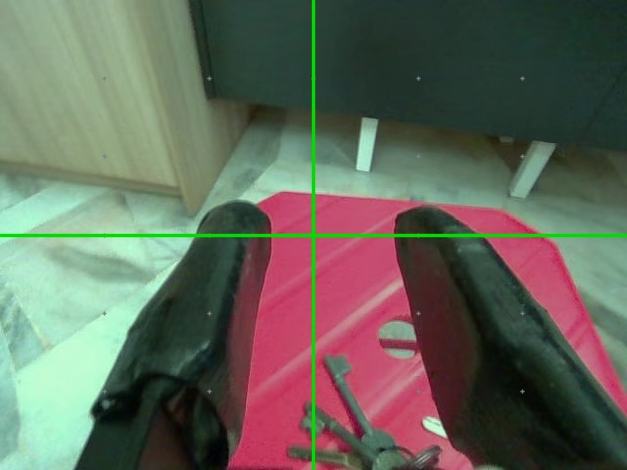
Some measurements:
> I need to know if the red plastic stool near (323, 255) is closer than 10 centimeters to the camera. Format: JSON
{"estimate": false}
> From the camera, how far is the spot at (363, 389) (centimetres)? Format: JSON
{"estimate_cm": 22.5}
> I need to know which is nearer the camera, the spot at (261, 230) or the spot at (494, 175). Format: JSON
{"estimate": "spot at (261, 230)"}
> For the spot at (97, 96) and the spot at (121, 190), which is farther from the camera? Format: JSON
{"estimate": "spot at (121, 190)"}
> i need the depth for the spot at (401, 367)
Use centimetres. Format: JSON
{"estimate_cm": 23.2}
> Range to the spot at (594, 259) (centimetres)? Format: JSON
{"estimate_cm": 88.3}
